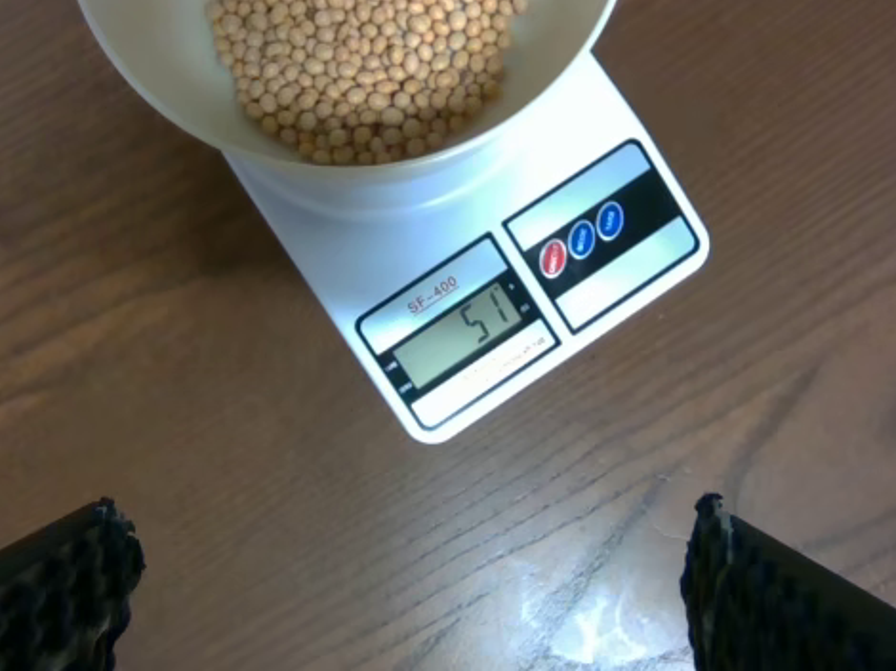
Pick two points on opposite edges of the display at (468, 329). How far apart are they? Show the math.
Real size ≈ 5.1 cm
Edge pixels: (407, 371), (510, 302)
Size in the image = sqrt((510 - 407)^2 + (371 - 302)^2) = 124 px
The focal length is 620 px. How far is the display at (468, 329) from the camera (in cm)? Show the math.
Depth = focal length * real size / size in the image = 620 * 5.1 / 124 = 25.5 cm
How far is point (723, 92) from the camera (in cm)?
28.0
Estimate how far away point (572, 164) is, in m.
0.255
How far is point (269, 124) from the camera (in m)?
0.230
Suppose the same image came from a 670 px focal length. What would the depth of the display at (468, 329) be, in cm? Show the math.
Depth = focal length * real size / size in the image = 670 * 5.1 / 124 = 27.6 cm
